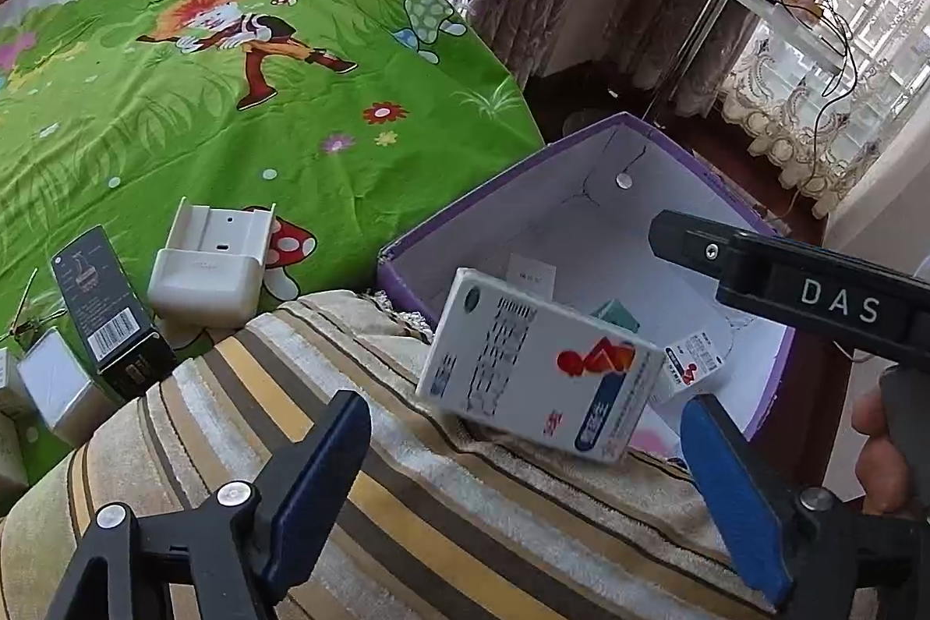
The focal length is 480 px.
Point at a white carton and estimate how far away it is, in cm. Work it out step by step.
Location: (540, 363)
Edges: (513, 433), (564, 305)
Apparent span = √((564 - 513)² + (433 - 305)²) = 138 px
Actual span ≈ 4.2 cm
Distance = focal length × actual span / apparent span = 480 × 4.2 / 138 = 14.6 cm
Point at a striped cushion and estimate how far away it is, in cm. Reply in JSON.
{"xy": [454, 569], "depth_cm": 10.4}
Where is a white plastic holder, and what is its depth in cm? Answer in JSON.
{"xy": [209, 267], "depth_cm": 20.9}
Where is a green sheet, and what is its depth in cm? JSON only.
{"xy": [181, 118], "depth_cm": 28.7}
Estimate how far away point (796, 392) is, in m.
1.078
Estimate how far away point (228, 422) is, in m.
0.132
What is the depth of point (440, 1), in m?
0.402
